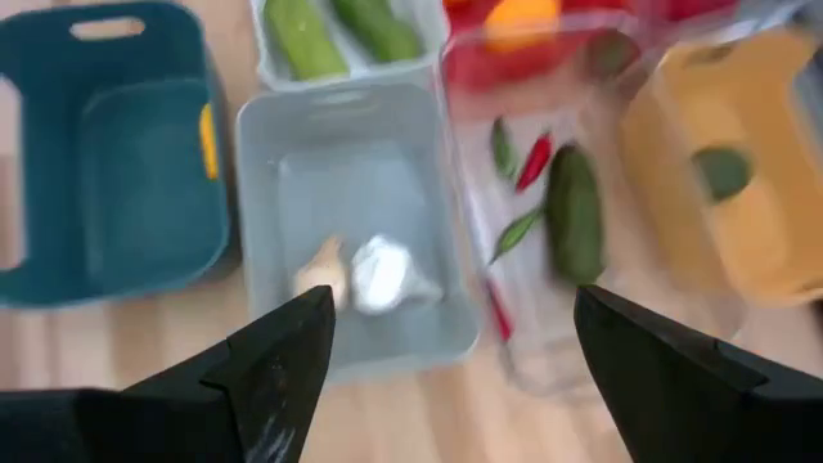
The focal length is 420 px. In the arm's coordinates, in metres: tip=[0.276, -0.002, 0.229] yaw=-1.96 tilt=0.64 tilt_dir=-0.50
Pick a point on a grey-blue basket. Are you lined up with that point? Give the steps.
Grey-blue basket: pixel (298, 153)
Spot straight below the gripper: (404, 336)
Gap right in the picture ≈ -0.092 m
Gap up in the picture ≈ 0.149 m
Picture right, in the arm's axes = (cos(yaw), sin(yaw)) = (cos(-1.96), sin(-1.96)) = (-0.379, -0.925)
Picture up, in the arm's axes = (-sin(yaw), cos(yaw)) = (0.925, -0.379)
Move = gap right * picture right + gap up * picture up = -0.092 * (-0.379, -0.925) + 0.149 * (0.925, -0.379) = (0.173, 0.029) m
Target = tip + move = (0.276, -0.002) + (0.173, 0.029) = (0.449, 0.027) m
Length of the move = sqrt(0.173^2 + 0.029^2) = 0.175 m
Lined up (within 0.02 m)? 0.175 >= 0.02, so no
